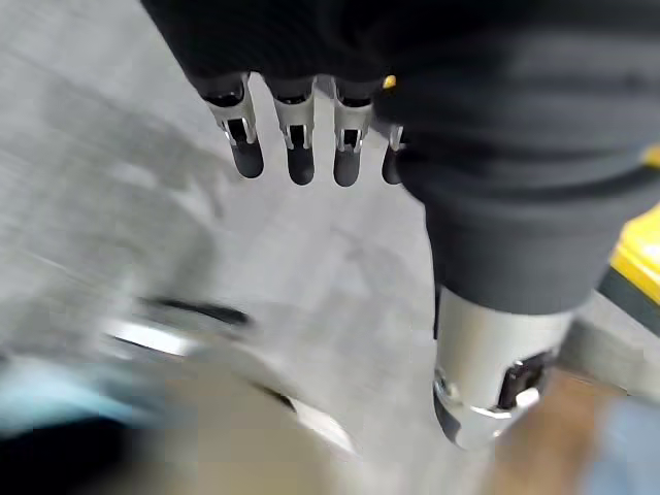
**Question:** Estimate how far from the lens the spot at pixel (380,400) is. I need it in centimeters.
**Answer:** Roughly 60.5 centimeters.

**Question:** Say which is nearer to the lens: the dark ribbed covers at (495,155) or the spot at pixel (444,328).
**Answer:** The dark ribbed covers at (495,155) is nearer.

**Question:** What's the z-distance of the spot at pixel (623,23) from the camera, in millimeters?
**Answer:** Estimated at 39 millimeters.

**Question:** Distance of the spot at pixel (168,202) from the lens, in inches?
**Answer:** I'd estimate 19.4 inches.

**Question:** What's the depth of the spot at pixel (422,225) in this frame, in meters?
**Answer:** About 0.651 meters from the camera.

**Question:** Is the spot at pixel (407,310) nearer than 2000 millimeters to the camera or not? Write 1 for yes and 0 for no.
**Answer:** 1

